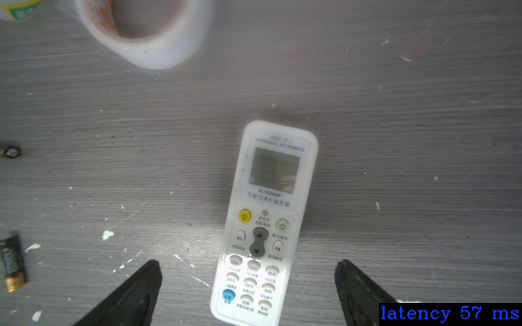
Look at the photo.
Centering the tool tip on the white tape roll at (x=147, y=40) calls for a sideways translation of 64 millimetres left.
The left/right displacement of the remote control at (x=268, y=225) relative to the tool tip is 14 millimetres right.
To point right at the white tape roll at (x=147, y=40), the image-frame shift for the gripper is up.
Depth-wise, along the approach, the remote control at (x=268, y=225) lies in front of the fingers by 29 millimetres.
